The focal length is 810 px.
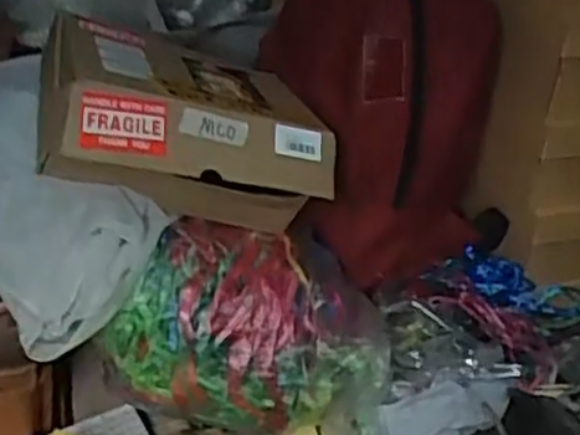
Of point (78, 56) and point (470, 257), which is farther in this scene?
point (470, 257)

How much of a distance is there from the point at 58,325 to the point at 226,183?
0.656ft

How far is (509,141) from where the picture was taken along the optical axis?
3.647ft

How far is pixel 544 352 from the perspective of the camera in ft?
3.130

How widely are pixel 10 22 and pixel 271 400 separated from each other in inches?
23.14

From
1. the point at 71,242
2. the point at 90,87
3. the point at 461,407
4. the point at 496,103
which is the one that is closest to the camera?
the point at 90,87

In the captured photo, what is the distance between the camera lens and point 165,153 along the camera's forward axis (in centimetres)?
71.7

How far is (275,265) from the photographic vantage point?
0.836 metres

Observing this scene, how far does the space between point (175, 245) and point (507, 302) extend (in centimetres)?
41.2

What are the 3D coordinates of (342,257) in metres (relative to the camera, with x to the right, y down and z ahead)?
(0.059, 0.046, 0.913)

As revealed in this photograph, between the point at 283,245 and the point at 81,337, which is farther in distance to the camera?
the point at 283,245

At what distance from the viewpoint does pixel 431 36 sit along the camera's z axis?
0.902m

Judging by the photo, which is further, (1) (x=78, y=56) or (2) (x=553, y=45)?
(2) (x=553, y=45)

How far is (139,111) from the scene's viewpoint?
0.706 metres

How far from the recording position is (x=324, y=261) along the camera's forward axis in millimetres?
893

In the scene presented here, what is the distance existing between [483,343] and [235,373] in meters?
0.291

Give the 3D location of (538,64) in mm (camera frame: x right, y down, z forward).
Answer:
(303, -187, 965)

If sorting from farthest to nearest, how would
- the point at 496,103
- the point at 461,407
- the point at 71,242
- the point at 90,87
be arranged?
the point at 496,103, the point at 461,407, the point at 71,242, the point at 90,87

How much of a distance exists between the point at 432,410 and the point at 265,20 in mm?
481

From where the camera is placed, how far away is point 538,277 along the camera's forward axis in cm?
96.0

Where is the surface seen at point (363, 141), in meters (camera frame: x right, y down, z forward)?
(0.081, -0.084, 0.881)

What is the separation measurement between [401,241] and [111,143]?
1.166 feet

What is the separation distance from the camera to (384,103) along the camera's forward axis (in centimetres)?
81.0
